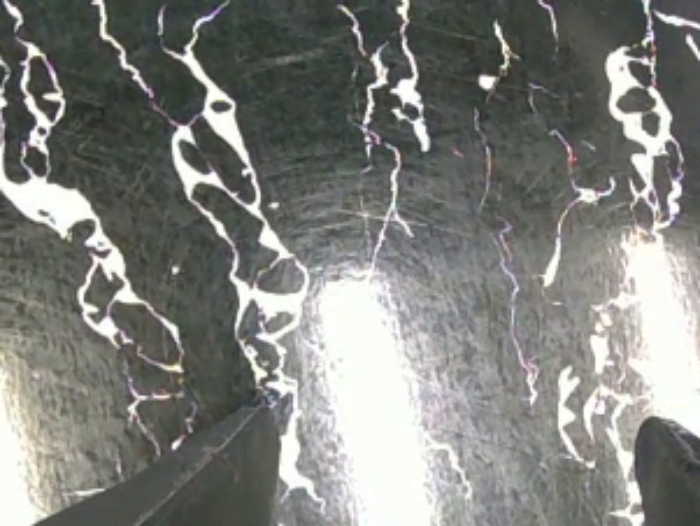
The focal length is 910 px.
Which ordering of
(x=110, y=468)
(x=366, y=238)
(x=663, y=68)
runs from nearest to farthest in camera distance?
(x=110, y=468) < (x=366, y=238) < (x=663, y=68)

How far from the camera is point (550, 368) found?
1.105ft

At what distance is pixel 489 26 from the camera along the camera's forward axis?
341mm

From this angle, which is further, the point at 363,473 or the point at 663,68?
the point at 663,68

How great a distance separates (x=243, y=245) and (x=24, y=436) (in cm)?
9.3

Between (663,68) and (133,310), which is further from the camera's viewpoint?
(663,68)

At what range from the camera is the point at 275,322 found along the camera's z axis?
12.58 inches

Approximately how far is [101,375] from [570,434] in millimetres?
170

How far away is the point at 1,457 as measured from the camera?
11.85 inches

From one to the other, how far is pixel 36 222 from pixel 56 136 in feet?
0.095

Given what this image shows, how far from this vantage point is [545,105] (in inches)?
13.50

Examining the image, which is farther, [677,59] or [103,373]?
[677,59]

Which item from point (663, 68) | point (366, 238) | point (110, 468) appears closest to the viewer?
point (110, 468)

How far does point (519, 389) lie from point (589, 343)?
3.4 cm

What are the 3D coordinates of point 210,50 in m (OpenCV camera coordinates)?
(-0.046, -0.072, 0.321)

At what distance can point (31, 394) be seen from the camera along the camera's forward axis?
0.304 m

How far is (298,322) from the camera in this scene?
321mm

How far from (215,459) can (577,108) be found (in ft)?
0.866

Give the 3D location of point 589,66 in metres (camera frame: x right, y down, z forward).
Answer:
(0.093, -0.076, 0.347)

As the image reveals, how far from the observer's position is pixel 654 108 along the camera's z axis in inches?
13.82

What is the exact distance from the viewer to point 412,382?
0.327m

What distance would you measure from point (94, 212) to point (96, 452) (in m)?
0.079

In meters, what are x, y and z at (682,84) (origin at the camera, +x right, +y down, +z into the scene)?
(0.133, -0.072, 0.354)
